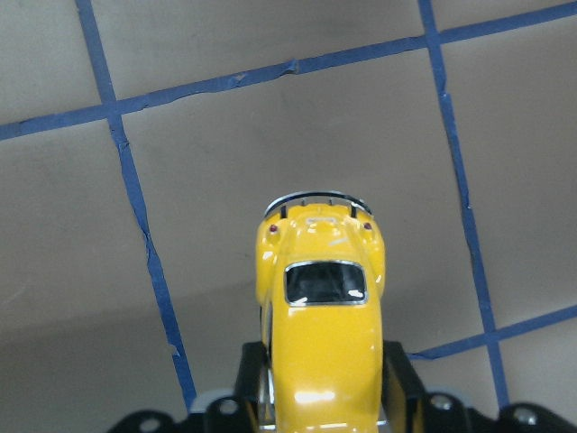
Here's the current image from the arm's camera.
does the camera sit more than 16 cm from pixel (232, 259)
Options: No | Yes
Yes

the depth at pixel (213, 59)?
Options: 15.0 cm | 29.9 cm | 59.4 cm
29.9 cm

Now find how far pixel (232, 259) is from pixel (157, 204).
Options: 13.4 cm | 27.0 cm | 6.7 cm | 3.3 cm
6.7 cm

What's the depth of pixel (136, 232) in this frame?
Options: 238.4 cm | 60.1 cm | 119.7 cm | 30.2 cm
30.2 cm

Measure the straight-line distance from pixel (420, 51) to pixel (213, 59).
Options: 15.3 cm | 6.7 cm | 23.1 cm | 10.2 cm
15.3 cm

